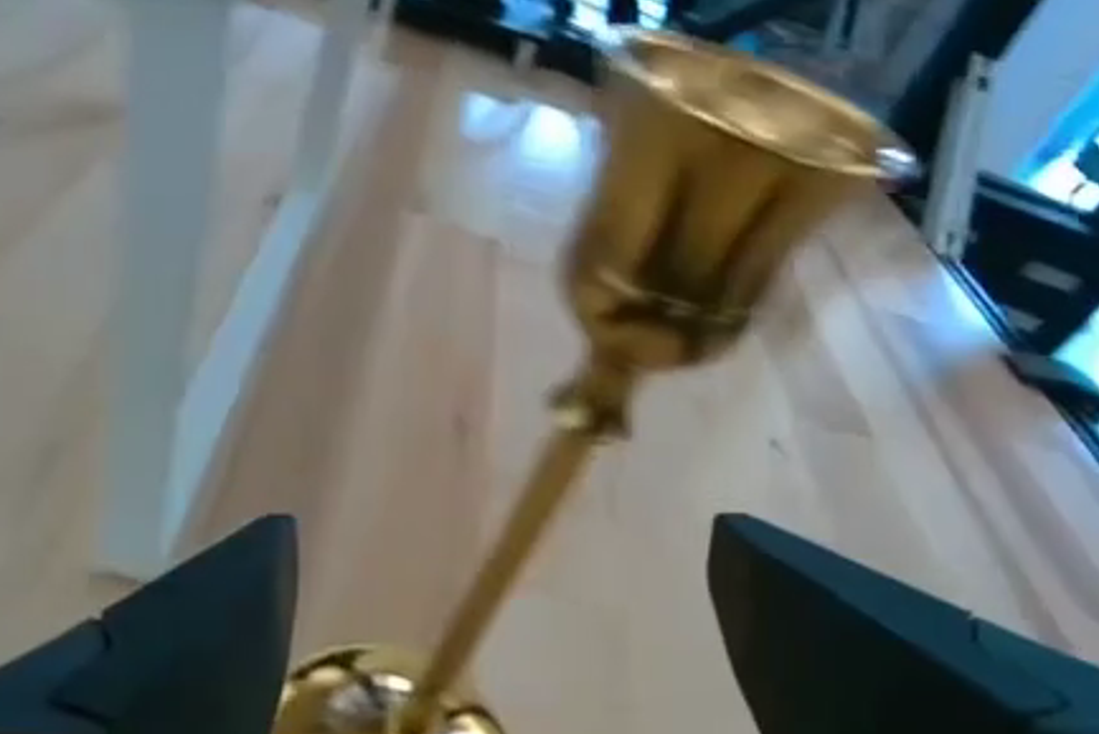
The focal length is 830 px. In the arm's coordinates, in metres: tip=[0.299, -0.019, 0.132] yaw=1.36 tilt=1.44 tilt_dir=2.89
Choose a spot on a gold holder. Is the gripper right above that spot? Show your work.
Gold holder: at (742, 151)
Going straight down, the gripper lands at: (510, 558)
Offset right in the picture ~ 0.003 m
Offset up in the picture ~ -0.013 m (measured parallel to the ground, though from here the point appears above the landing spot)
Picture right, in the arm's axes = (cos(yaw), sin(yaw)) = (cos(1.36), sin(1.36)) = (0.209, 0.978)
Picture up, in the arm's axes = (-sin(yaw), cos(yaw)) = (-0.978, 0.209)
Move = offset right * picture right + offset up * picture up = 0.003 * (0.209, 0.978) + (-0.013) * (-0.978, 0.209) = (0.013, 0.000) m
Goal = tip + move = (0.299, -0.019) + (0.013, 0.000) = (0.312, -0.019) m
Length of the move = sqrt(0.013**2 + 0.000**2) = 0.013 m
Lined up (within 0.02 m)? 0.013 < 0.02, so yes
